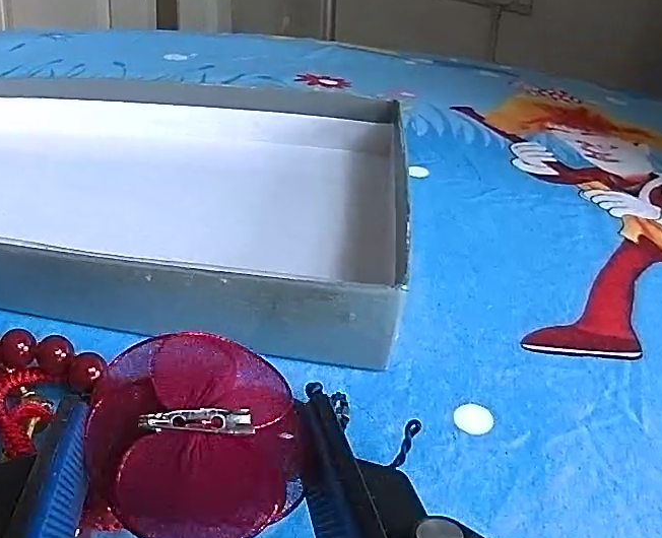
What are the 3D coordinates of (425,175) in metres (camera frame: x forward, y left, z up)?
(0.324, -0.051, 0.048)

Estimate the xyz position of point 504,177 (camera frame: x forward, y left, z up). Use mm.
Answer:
(334, -96, 49)

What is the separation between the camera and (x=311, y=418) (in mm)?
109

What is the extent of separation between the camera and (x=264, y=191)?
0.933 feet

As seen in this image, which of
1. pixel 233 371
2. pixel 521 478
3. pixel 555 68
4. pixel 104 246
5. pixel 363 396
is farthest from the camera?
pixel 555 68

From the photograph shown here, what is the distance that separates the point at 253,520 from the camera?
9.8 cm

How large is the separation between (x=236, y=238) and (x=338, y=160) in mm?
91

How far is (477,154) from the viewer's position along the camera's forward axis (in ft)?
1.166

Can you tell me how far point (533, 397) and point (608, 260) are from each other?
109 mm

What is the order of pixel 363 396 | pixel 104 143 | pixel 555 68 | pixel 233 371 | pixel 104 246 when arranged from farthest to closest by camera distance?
pixel 555 68
pixel 104 143
pixel 104 246
pixel 363 396
pixel 233 371

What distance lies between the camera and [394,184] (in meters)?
0.266

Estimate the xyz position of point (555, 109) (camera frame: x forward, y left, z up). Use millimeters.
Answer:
(459, -180, 121)

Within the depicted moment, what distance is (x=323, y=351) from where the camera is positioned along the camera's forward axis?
7.60 inches

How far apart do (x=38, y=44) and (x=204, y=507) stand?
1.698 ft

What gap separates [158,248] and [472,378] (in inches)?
5.05

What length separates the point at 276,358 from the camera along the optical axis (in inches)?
7.75

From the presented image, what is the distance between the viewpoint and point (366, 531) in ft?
0.249

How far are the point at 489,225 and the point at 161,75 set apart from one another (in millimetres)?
280

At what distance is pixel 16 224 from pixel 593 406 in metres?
0.237

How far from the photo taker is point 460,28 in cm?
81.5

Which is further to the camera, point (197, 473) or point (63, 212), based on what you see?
point (63, 212)

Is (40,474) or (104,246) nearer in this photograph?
(40,474)
